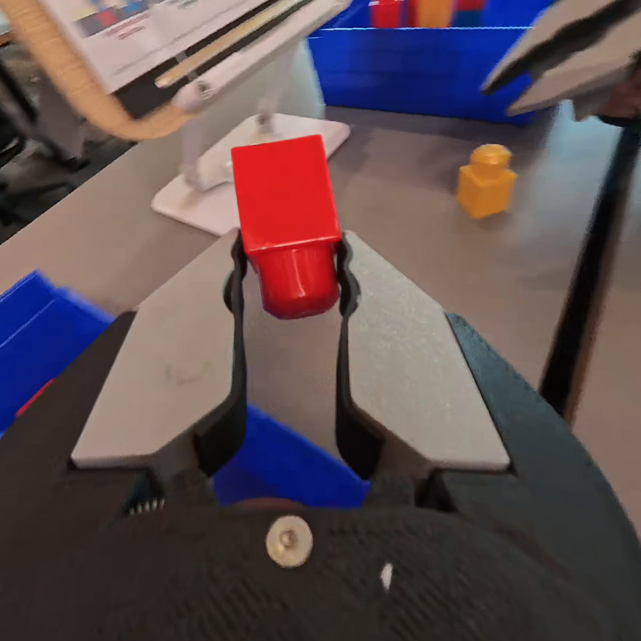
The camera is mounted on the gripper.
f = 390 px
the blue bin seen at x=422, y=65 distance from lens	40.9 cm.
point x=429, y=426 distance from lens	7.3 cm.
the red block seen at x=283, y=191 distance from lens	12.1 cm.
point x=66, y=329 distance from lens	28.8 cm.
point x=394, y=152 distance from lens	43.2 cm.
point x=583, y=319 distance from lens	29.1 cm.
